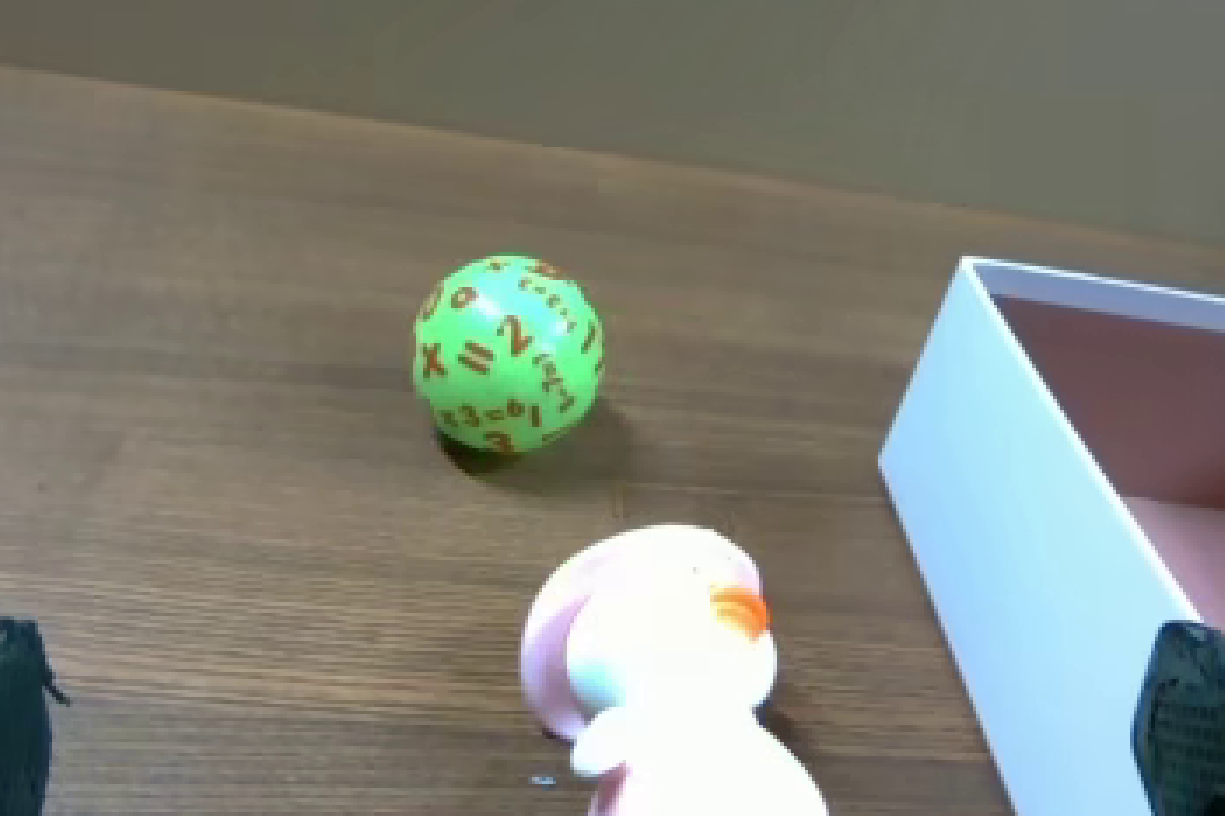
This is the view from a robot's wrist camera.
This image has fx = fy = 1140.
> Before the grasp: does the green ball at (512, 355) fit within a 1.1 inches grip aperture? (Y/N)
N.
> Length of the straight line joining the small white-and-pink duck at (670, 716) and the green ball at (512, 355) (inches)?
I'd say 5.1 inches.
